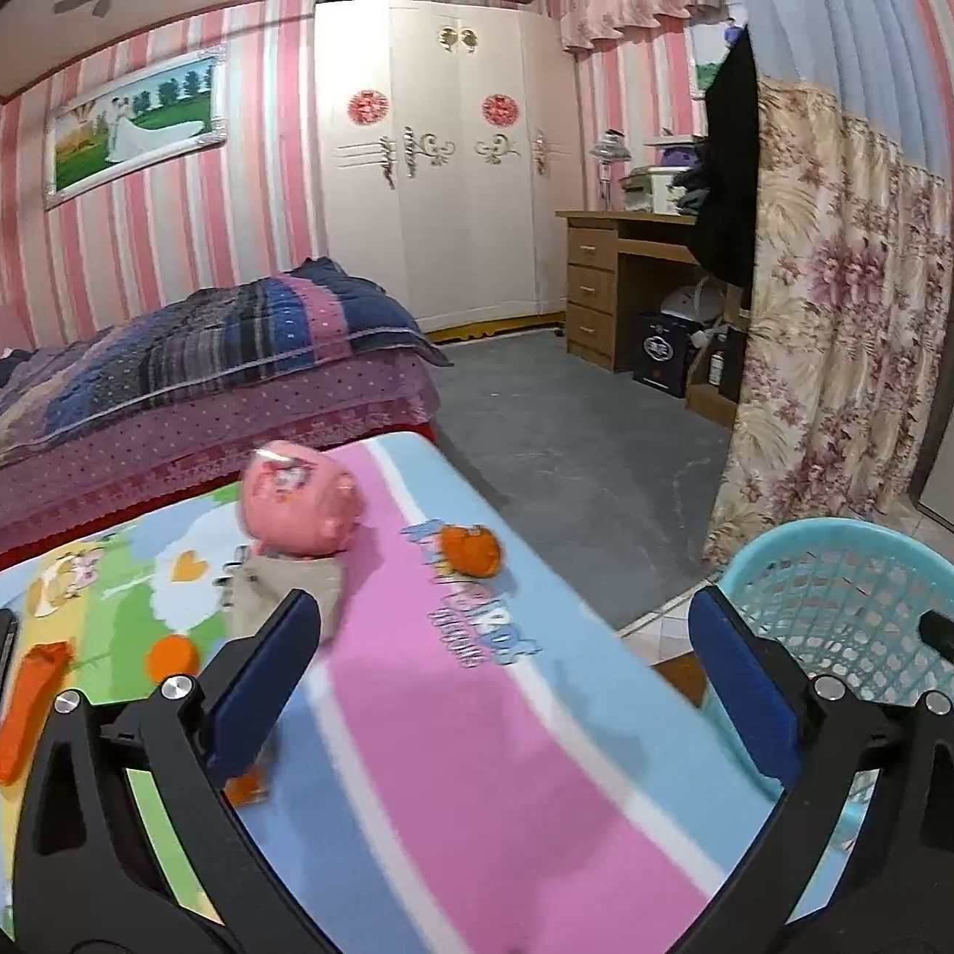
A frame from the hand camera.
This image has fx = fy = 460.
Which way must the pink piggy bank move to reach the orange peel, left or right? right
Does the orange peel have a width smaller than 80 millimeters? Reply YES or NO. YES
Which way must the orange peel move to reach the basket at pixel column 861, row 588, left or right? right
